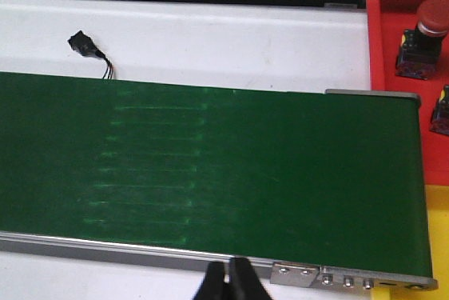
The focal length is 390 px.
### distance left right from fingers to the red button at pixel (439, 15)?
Right 7.4 in.

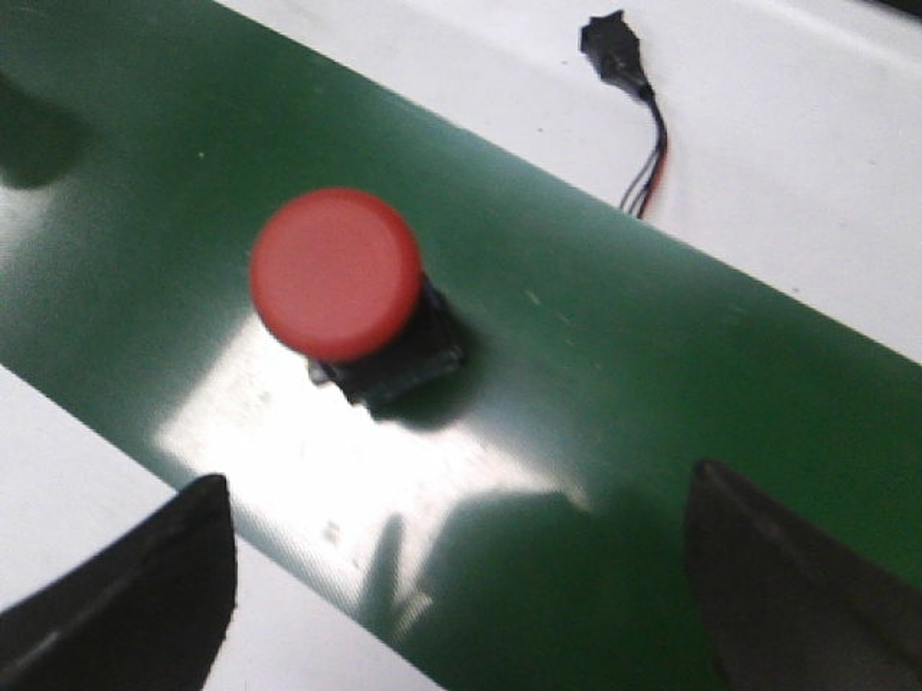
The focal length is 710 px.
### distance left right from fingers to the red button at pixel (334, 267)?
Left 1.1 in.

